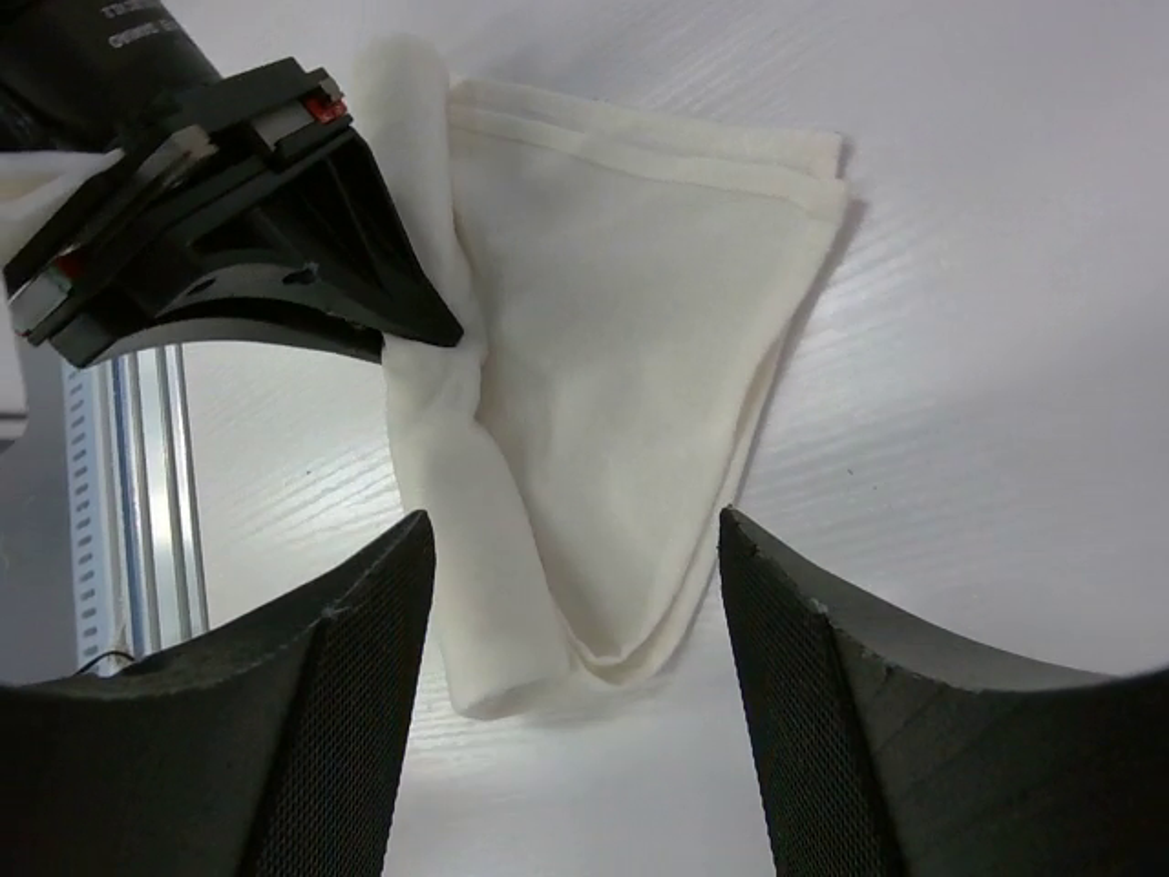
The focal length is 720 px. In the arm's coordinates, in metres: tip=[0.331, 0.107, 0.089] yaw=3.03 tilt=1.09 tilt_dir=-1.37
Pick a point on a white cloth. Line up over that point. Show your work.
White cloth: at (623, 256)
Going straight down, the gripper lands at: (710, 537)
Offset right in the image ≈ -0.027 m
Offset up in the image ≈ 0.096 m
Image right, in the arm's axes = (cos(yaw), sin(yaw)) = (cos(3.03), sin(3.03)) = (-0.994, 0.111)
Image up, in the arm's axes = (-sin(yaw), cos(yaw)) = (-0.111, -0.994)
Move = offset right * image right + offset up * image up = -0.027 * (-0.994, 0.111) + 0.096 * (-0.111, -0.994) = (0.016, -0.098) m
New position = tip + move = (0.331, 0.107) + (0.016, -0.098) = (0.347, 0.009) m
Length of the move = sqrt(0.016^2 + (-0.098)^2) = 0.099 m
Lined up before moving (within 0.02 m)? 0.099 >= 0.02, so no
